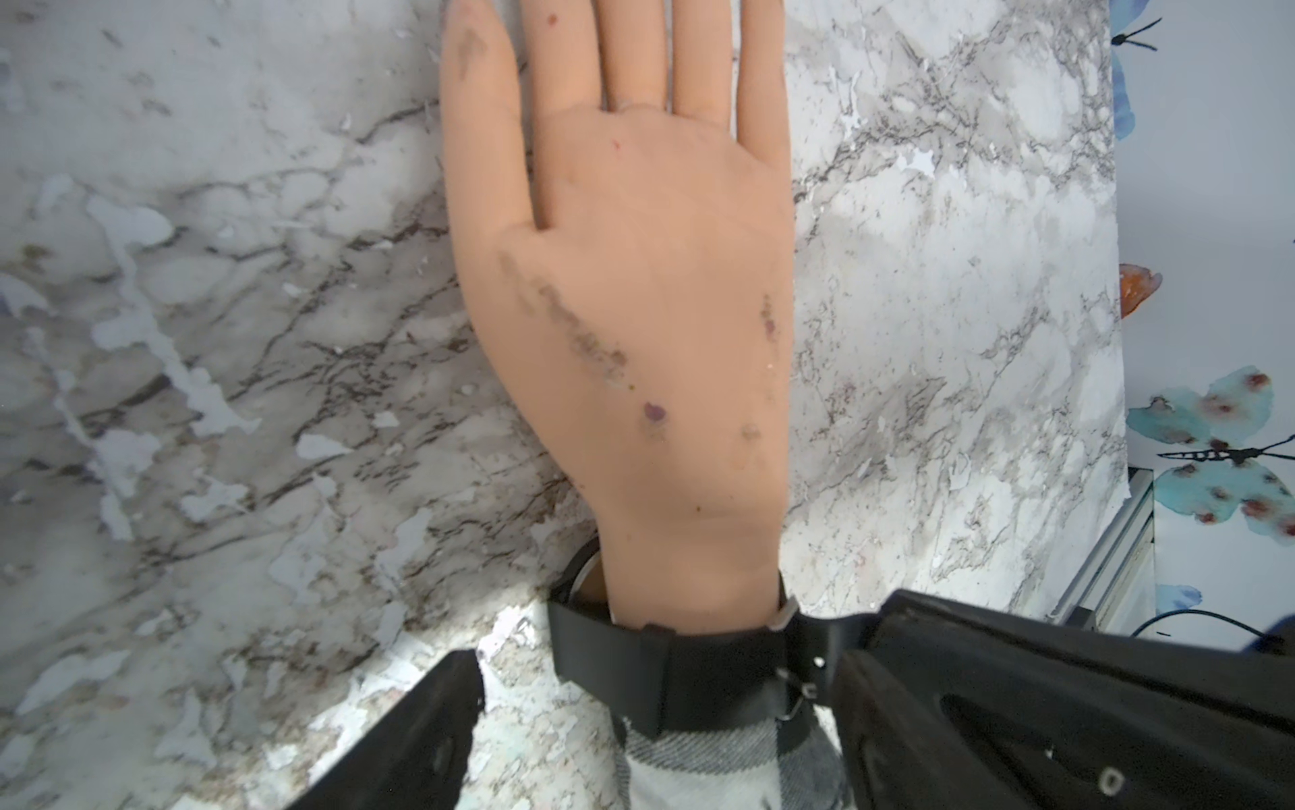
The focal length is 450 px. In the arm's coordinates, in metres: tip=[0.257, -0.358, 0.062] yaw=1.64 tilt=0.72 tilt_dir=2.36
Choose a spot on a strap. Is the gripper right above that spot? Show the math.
Strap: pixel (676, 682)
Where the gripper would land: (617, 639)
Gap right in the picture ~ 0.009 m
Gap up in the picture ~ -0.008 m
Picture right, in the arm's axes = (cos(yaw), sin(yaw)) = (cos(1.64), sin(1.64)) = (-0.069, 0.998)
Picture up, in the arm's axes = (-sin(yaw), cos(yaw)) = (-0.998, -0.069)
Move = gap right * picture right + gap up * picture up = 0.009 * (-0.069, 0.998) + (-0.008) * (-0.998, -0.069) = (0.007, 0.010) m
Target = tip + move = (0.257, -0.358) + (0.007, 0.010) = (0.264, -0.348) m
Length of the move = sqrt(0.007**2 + 0.010**2) = 0.012 m
Lined up (within 0.02 m)? 0.012 < 0.02, so yes
